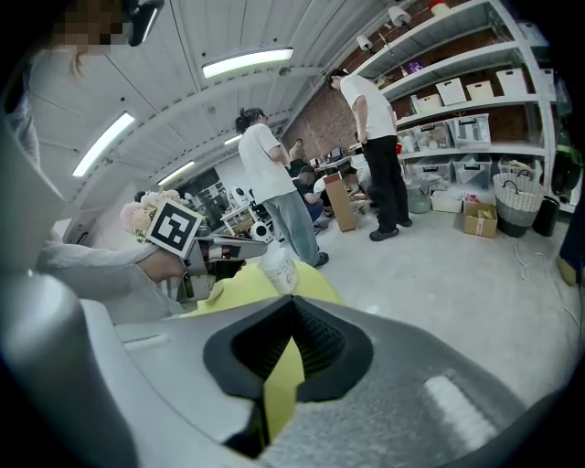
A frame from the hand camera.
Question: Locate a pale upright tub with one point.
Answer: column 279, row 266

